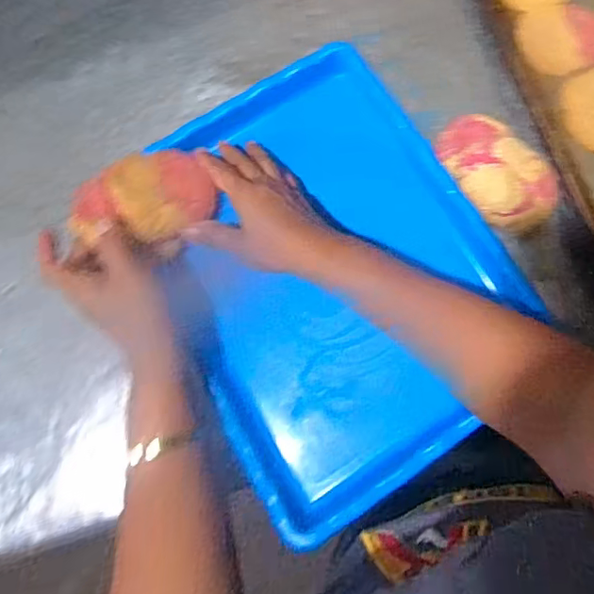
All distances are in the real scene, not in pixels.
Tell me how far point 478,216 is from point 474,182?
3.3 cm

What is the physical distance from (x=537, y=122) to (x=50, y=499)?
1.814 feet

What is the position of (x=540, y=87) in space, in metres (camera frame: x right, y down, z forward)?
(0.246, -0.211, 0.473)

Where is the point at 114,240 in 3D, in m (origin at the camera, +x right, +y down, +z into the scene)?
(-0.142, -0.051, 0.452)

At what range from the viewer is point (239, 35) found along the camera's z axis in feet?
1.844

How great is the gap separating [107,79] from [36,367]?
29.5 centimetres

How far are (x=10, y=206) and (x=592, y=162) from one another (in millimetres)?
580

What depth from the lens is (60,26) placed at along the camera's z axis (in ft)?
1.914

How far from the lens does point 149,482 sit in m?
0.427

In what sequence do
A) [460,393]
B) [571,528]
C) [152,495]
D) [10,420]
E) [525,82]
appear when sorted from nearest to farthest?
[571,528]
[460,393]
[152,495]
[525,82]
[10,420]

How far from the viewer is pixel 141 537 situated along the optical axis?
416 mm

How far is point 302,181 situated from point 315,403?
0.203 metres

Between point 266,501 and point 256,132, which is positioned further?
point 256,132

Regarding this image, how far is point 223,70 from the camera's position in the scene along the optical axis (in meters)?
0.563

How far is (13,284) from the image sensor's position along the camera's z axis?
1.866 feet

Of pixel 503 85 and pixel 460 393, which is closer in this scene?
pixel 460 393

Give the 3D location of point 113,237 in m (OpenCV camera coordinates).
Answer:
(-0.145, -0.054, 0.456)

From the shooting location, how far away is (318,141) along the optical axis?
51.1cm

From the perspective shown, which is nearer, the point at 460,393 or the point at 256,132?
the point at 460,393

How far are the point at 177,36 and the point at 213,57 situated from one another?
0.159 ft

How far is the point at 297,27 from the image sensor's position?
55.0 cm

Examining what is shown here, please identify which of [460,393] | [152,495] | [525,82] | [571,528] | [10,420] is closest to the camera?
[571,528]

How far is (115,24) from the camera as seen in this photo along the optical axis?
57.7cm
